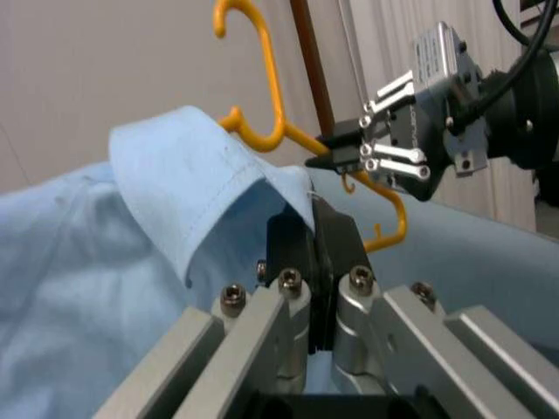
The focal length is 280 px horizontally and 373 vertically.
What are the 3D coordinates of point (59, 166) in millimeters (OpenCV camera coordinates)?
(-429, -67, 557)

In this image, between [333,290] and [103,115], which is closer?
[333,290]

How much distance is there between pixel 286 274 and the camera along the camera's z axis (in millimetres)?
98

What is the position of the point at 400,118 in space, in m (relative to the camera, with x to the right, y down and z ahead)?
(0.116, -0.066, 0.266)

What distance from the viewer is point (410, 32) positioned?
99.6 cm

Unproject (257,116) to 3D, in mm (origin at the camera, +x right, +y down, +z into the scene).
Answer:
(-58, -212, 848)

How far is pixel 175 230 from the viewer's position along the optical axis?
0.123 metres

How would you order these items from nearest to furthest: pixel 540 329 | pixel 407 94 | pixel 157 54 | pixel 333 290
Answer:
1. pixel 333 290
2. pixel 407 94
3. pixel 540 329
4. pixel 157 54

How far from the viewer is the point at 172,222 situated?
0.124 meters

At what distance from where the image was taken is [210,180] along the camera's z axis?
0.125m

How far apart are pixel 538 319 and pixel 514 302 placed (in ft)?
0.116

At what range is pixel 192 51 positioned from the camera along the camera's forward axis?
2.388ft

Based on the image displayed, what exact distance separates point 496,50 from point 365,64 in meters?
0.430

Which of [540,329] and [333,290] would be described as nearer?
[333,290]

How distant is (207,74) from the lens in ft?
2.470

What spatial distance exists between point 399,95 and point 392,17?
36.63 inches

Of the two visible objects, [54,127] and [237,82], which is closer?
[54,127]

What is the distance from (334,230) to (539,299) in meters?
0.547

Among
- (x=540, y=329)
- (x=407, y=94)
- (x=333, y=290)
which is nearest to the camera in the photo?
(x=333, y=290)

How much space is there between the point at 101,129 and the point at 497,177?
1.199m

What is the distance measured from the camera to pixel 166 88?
2.247 feet

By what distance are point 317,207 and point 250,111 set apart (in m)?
0.741

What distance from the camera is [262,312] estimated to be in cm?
7.8
